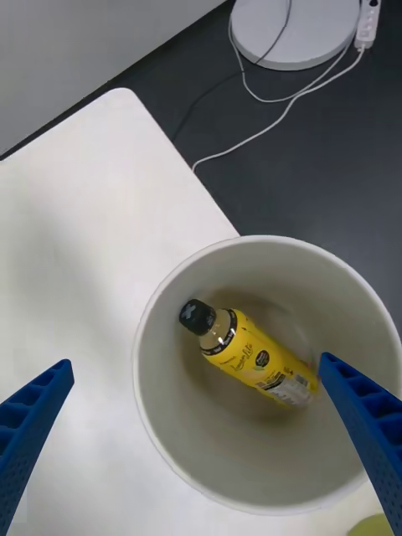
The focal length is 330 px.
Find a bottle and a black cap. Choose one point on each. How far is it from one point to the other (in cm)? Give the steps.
Bottle: at (230, 341), depth: about 33.1 cm
Black cap: at (197, 316), depth: about 32.7 cm
Difference in the image plane: about 4.2 cm
Depth difference = 33.1 - 32.7 = 0.4 cm
Distance = sqrt(difference in the image plane^2 + depth difference^2) = sqrt(4.2^2 + 0.4^2) = 4.2 cm
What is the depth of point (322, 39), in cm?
143.9
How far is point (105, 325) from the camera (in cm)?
52.5
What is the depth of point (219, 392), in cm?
44.4
